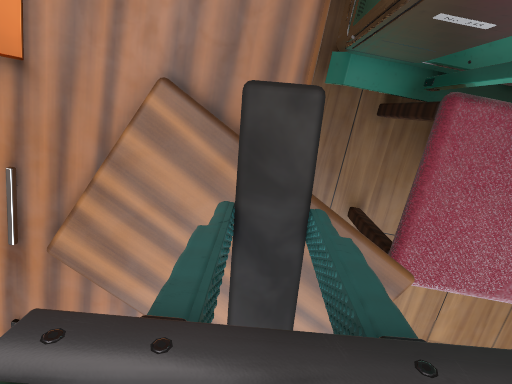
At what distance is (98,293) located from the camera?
0.400m

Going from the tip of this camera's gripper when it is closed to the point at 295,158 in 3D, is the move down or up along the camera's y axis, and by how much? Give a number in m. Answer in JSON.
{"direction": "up", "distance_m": 0.041}

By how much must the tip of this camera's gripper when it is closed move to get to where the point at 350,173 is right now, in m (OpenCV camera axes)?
(0.338, -0.088, 0.904)

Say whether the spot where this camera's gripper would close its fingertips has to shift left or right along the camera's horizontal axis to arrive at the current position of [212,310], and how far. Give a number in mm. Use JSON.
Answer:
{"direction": "left", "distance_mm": 27}

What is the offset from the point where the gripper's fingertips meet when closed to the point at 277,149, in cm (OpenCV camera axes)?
(0.3, -4.6, -2.3)

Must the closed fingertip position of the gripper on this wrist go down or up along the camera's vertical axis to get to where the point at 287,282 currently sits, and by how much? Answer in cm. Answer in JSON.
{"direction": "down", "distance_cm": 4.3}

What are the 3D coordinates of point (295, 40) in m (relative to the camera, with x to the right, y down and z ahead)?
(0.041, -0.157, 0.314)

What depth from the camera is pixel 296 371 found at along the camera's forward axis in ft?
0.207

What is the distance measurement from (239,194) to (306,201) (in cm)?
4.3

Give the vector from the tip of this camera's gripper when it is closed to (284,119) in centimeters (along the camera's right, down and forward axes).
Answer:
(0.7, -6.3, -2.8)

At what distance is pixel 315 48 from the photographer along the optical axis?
0.318m

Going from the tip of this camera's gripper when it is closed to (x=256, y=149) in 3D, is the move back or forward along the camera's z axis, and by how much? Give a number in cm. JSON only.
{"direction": "back", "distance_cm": 2.2}

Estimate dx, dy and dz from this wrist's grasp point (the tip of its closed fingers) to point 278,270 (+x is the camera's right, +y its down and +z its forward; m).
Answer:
(0.005, 0.034, 0.000)

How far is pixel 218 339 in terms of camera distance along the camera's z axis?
7.0 centimetres

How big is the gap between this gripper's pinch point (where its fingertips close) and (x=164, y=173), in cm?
17.6

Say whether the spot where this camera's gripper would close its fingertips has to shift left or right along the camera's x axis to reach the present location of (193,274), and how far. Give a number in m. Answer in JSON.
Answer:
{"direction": "left", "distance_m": 0.034}

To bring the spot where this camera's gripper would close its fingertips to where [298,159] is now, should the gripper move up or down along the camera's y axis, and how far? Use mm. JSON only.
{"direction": "up", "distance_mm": 40}

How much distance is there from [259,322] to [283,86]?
0.163 metres

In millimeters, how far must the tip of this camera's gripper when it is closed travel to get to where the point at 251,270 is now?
36

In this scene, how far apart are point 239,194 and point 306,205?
0.044 meters
